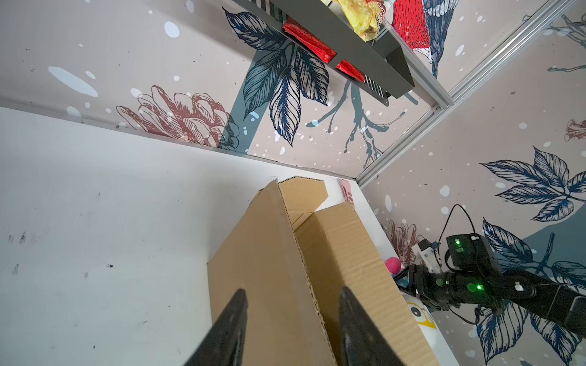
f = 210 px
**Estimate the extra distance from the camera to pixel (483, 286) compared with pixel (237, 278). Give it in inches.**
5.0 inches.

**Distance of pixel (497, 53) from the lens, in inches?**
24.4 inches.

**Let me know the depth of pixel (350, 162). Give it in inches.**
33.8 inches.

